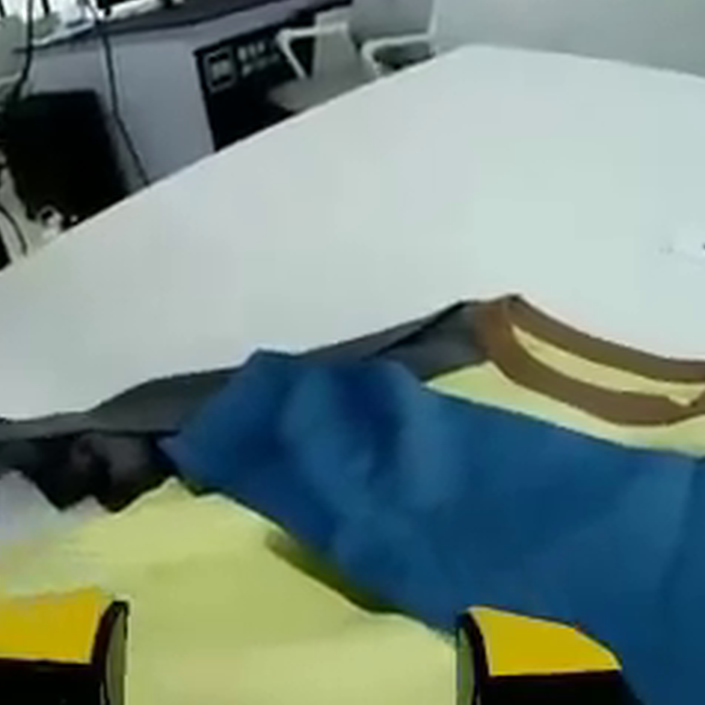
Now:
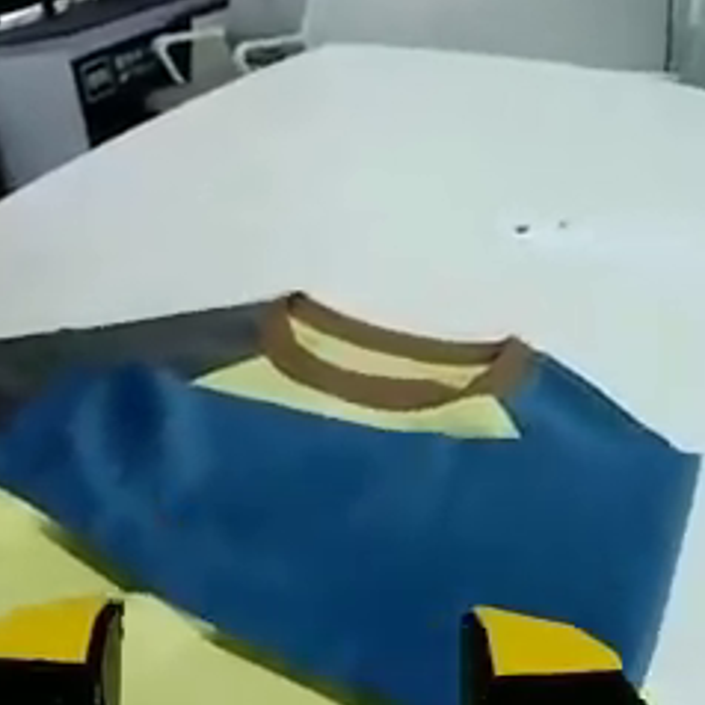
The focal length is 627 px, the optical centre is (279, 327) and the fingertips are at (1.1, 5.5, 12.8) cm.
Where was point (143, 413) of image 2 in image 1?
[375, 415]
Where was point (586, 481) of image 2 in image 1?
out of view
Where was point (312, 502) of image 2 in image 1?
[558, 517]
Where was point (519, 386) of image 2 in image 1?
out of view
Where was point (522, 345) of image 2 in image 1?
out of view
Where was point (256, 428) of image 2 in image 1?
[496, 436]
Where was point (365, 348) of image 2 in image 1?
[588, 359]
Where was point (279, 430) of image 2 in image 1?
[521, 441]
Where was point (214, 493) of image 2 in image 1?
[461, 505]
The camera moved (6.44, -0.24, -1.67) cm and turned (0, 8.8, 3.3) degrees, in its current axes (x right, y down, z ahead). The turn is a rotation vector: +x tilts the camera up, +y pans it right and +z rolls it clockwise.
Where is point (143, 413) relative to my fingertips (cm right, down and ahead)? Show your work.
Same point in image 1: (375, 415)
Lens distortion: small
With the camera's turn undone = (375, 415) rotated by (0, -8.8, -3.3) degrees = (283, 411)
Parallax in x = 283 - 143 = 140 px
Pixels from centre = 283 - 279 = 4 px
Depth = (focal length * move right - pixels from centre * move ahead) / parallax = (627 * 6.44 - 4 * (-1.67)) / 140 = (4037.88 - (-6.68)) / 140 = 4044.56 / 140 = 28.9 cm
Right of the camera = (x - centre x) * depth / focal length = (143 - 279) * 28.9 / 627 = -6.3 cm
Down from the camera = (y - centre y) * depth / focal length = (413 - 327) * 28.9 / 627 = 4.0 cm
From the fingertips = (right, down, depth) - fingertips = (-6.3, 4.0, 28.9) - (1.1, 5.5, 12.8) = (-7.4, -1.5, 16.1) cm
Would the fingertips close on that exact spot? no
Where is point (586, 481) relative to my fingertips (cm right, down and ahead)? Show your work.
Same point in image 1: out of view, so can't triangulate
Estimated depth ≈ 23.3 cm
Right of the camera ≈ 12.8 cm
Down from the camera ≈ 6.4 cm
From the fingertips = (right, down, depth) - fingertips = (12.8, 6.4, 23.3) - (1.1, 5.5, 12.8) = (11.7, 0.9, 10.5) cm
Would the fingertips close on that exact spot? no
